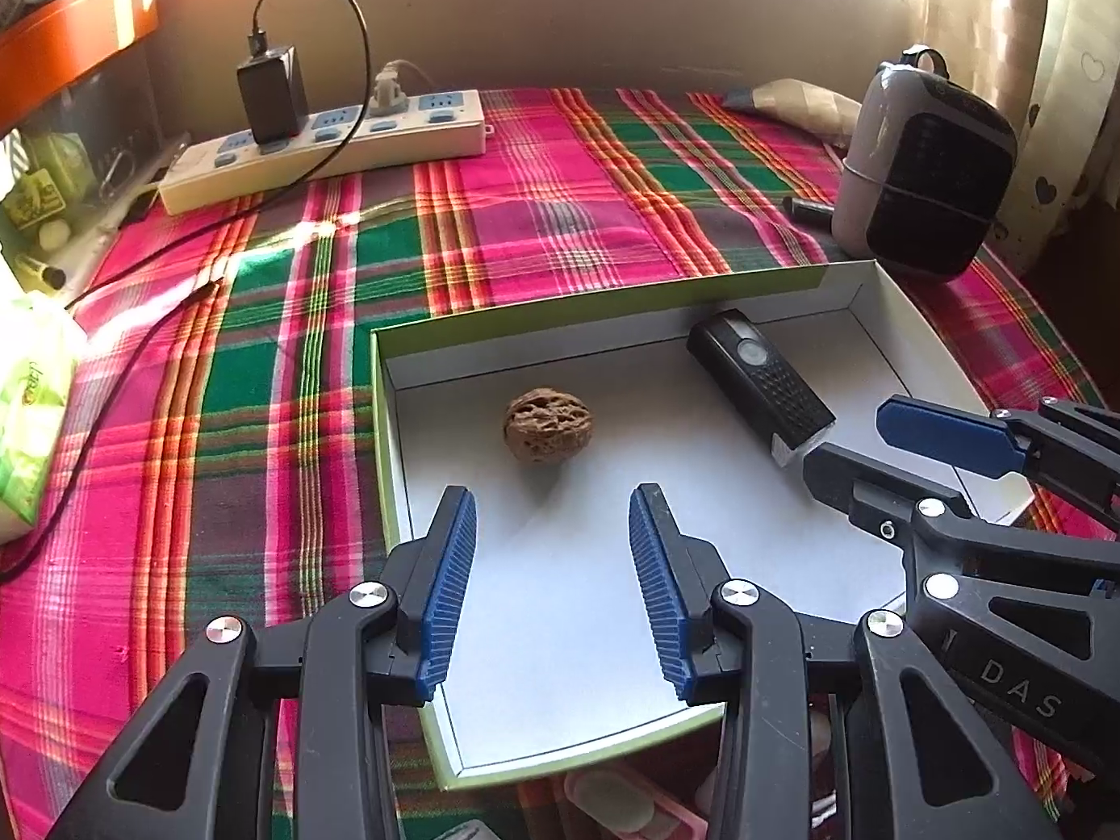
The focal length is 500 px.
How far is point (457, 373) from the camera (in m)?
0.194
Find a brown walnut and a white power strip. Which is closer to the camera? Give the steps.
Brown walnut: at (547, 424), depth ≈ 15.9 cm
White power strip: at (320, 145), depth ≈ 28.7 cm
Depths: 15.9 < 28.7
Answer: brown walnut
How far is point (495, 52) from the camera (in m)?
0.431
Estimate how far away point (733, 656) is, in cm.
6.7
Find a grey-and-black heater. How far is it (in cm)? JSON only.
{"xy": [925, 179], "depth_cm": 20.6}
